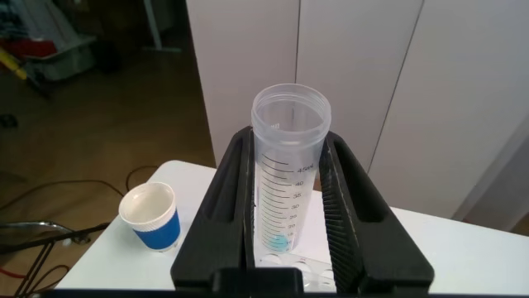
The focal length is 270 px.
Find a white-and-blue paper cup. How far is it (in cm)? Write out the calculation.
Location: (147, 205)
Opposite edges: (133, 189), (177, 237)
Apparent size = sqrt((177 - 133)**2 + (237 - 189)**2) = 65 px
True size ~ 10.0 cm
Distance from the camera = focal length * true size / apparent size = 270 * 10.0 / 65 = 41.5 cm
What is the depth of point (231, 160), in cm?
10.7
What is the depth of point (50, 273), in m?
1.178
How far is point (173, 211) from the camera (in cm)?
39.2
